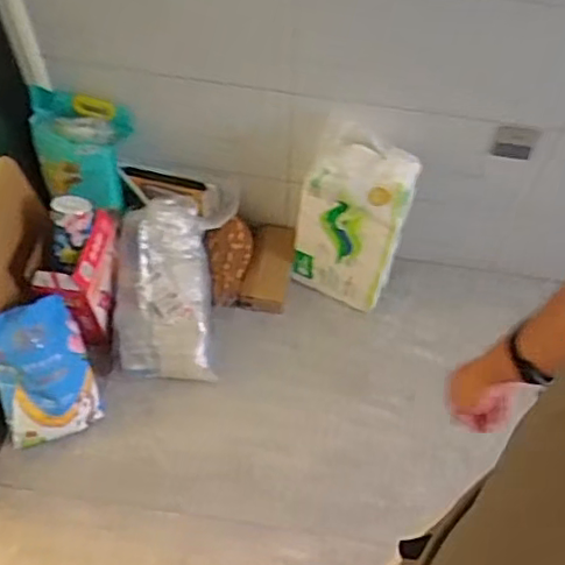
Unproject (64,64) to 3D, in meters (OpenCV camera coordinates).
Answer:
(-0.526, -0.527, 1.684)

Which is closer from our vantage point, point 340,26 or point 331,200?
point 340,26

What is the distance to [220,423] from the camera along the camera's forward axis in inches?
68.85

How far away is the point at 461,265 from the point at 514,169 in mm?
398

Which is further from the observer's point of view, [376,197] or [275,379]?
[275,379]

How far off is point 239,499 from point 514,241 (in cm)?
100.5

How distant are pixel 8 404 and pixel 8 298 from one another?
259 mm

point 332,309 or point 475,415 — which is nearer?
point 475,415

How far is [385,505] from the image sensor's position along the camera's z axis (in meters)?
1.665

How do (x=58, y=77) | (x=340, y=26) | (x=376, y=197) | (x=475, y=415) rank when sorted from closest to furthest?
(x=475, y=415) < (x=340, y=26) < (x=376, y=197) < (x=58, y=77)

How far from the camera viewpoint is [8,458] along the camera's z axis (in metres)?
1.656

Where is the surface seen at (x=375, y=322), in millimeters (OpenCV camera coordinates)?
(264, 112, 1923)

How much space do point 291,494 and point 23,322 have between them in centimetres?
76.2

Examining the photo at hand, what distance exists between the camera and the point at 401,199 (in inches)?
62.87

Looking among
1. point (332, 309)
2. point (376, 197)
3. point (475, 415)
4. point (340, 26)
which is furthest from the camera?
point (332, 309)

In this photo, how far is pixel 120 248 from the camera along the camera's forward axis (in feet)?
5.778

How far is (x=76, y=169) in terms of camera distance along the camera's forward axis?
1.718m

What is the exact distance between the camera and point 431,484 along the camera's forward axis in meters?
1.692

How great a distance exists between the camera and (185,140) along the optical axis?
5.800 feet

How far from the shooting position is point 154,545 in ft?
5.232

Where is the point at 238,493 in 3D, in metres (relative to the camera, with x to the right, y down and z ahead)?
(-0.107, 0.512, 1.668)

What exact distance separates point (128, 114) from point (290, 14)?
0.516 m

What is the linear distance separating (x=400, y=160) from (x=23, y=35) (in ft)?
3.066
